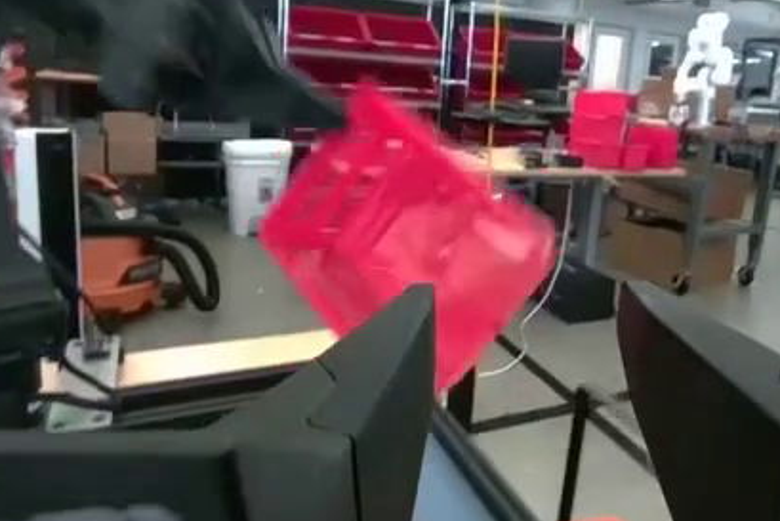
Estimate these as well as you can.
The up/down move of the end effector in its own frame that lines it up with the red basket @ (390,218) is 79 millimeters down.
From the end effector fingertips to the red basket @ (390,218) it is 253 millimeters.
